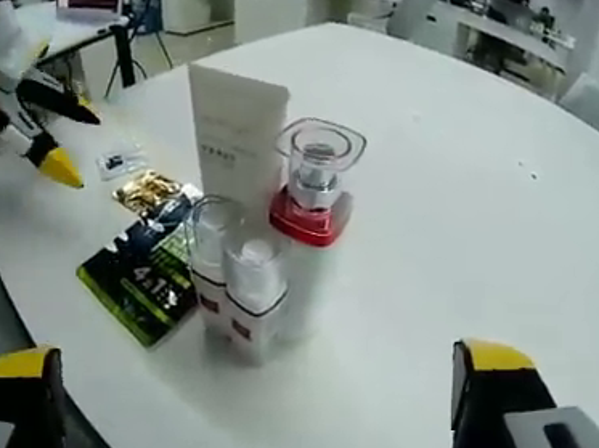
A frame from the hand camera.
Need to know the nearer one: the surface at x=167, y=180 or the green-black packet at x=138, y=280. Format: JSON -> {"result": "green-black packet at x=138, y=280"}
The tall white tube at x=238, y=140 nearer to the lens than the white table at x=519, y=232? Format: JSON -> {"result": true}
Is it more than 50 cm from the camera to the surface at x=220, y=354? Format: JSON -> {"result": false}
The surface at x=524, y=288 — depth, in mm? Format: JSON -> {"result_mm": 304}
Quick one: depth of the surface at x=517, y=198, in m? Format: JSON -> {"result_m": 0.414}
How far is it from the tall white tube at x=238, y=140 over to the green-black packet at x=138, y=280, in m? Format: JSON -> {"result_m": 0.178}
